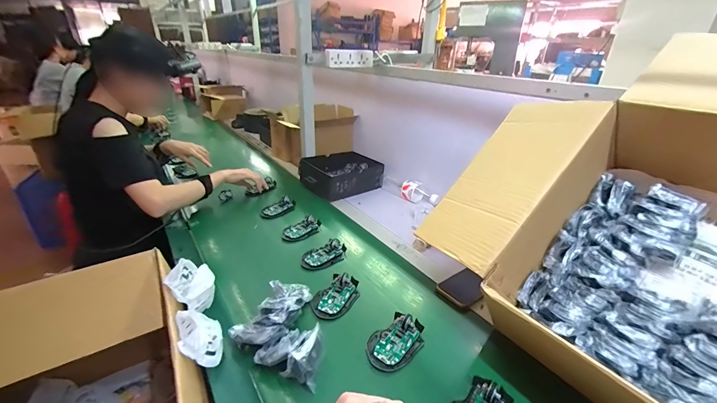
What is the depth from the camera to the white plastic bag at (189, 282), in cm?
60.6
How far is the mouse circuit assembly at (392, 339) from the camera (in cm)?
53.6
